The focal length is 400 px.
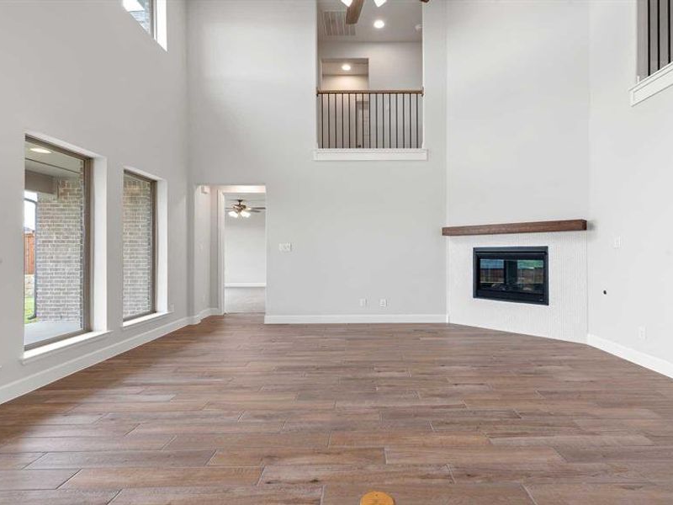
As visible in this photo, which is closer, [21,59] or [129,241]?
[21,59]

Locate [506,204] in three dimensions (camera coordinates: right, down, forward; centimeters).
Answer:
(245, -69, 557)

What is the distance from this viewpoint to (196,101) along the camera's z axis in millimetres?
6636

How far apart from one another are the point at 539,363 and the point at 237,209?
937 centimetres

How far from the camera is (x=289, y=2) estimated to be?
259 inches

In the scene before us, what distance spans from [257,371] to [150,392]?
0.93 metres

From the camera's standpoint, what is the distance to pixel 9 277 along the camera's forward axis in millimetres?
3318

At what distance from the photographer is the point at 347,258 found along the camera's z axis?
6.53 metres

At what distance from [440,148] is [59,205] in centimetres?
514

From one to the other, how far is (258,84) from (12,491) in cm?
599

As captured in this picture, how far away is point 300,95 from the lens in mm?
6555

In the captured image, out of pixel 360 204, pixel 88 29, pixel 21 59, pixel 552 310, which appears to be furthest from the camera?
pixel 360 204

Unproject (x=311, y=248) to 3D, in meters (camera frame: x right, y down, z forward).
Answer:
(-0.39, -0.06, 6.56)

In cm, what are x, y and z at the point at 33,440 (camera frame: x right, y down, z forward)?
(-187, 117, 261)

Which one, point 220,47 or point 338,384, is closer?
point 338,384

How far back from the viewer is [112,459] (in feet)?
7.71

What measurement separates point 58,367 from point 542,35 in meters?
6.75

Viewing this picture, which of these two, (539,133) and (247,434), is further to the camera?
(539,133)

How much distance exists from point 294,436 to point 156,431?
0.91m

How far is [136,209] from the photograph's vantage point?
17.9ft

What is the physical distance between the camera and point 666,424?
2.53 metres

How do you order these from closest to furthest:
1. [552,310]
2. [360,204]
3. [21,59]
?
[21,59], [552,310], [360,204]

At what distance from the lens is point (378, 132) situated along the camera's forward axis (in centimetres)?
774
